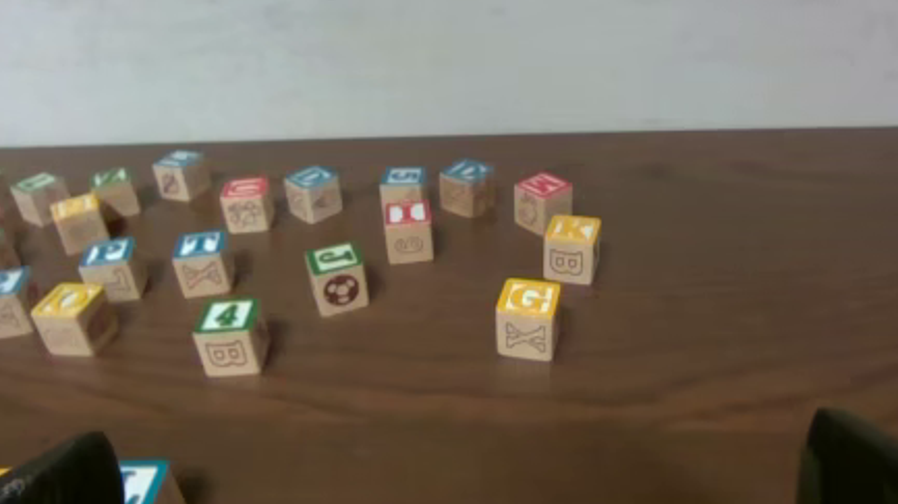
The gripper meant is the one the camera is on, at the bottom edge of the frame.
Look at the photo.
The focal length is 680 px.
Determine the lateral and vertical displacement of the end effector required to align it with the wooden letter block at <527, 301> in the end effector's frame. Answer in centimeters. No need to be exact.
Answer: right by 4 cm, down by 10 cm
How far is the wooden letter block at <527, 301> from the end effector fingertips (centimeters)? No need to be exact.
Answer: 26 cm
